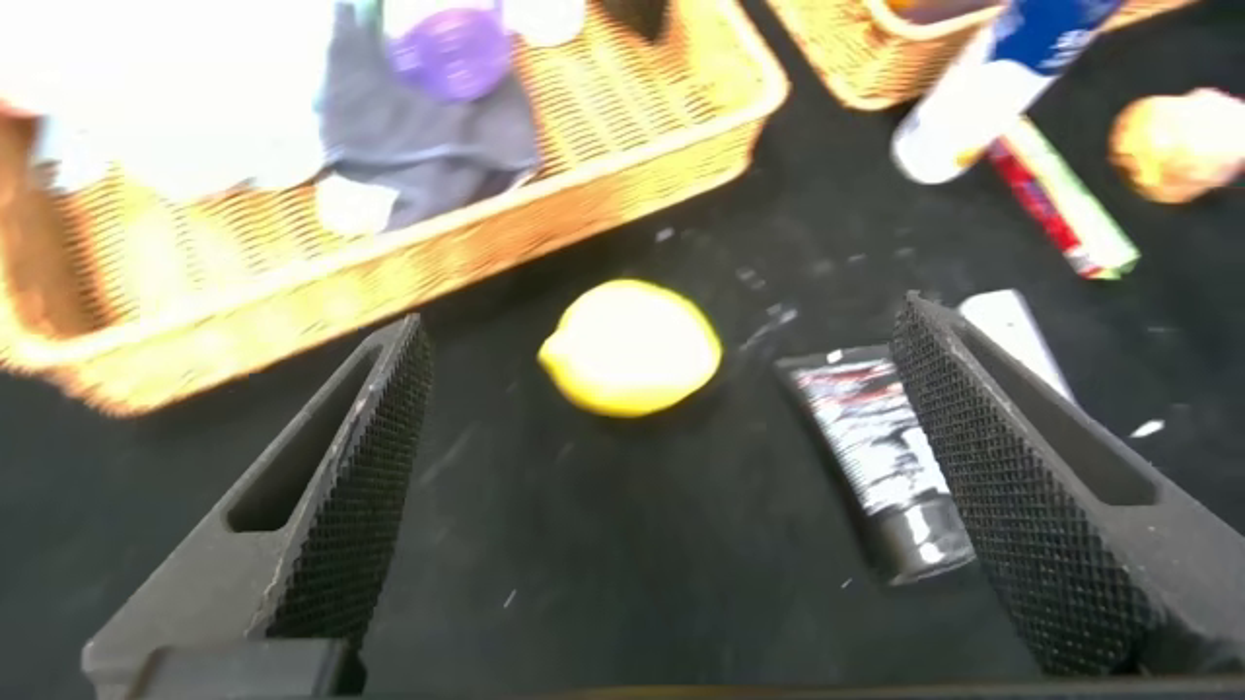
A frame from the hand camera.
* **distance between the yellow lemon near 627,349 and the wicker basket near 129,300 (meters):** 0.264
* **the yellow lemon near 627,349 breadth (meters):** 0.077
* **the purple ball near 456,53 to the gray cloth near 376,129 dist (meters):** 0.061
